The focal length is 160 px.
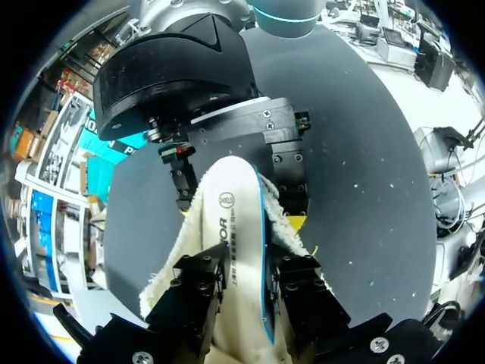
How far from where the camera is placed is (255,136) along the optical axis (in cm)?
18.4

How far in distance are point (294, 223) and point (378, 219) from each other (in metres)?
0.093

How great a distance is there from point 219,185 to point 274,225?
5.3 cm

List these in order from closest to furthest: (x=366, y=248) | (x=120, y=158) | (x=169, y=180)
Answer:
(x=366, y=248), (x=169, y=180), (x=120, y=158)

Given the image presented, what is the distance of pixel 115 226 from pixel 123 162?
0.154 metres

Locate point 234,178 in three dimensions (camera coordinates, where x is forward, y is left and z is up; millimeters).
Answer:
(119, 10, 6)

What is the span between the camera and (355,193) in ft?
0.417

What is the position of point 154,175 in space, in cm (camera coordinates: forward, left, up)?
(23.3, 15.1, 1.7)

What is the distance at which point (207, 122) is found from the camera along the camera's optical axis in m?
0.095

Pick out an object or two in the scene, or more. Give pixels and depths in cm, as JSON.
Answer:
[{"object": "insole", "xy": [239, 251], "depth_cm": 10.2}]

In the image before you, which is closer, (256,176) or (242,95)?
(242,95)

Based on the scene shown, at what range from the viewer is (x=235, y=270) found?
0.325 feet

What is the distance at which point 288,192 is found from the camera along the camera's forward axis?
10.3 cm

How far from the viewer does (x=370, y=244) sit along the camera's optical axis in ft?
0.355

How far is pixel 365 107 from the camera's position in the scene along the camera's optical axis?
14.3 cm

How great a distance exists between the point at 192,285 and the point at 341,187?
0.472 ft

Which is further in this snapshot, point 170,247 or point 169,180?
point 169,180

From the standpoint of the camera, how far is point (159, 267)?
0.183m
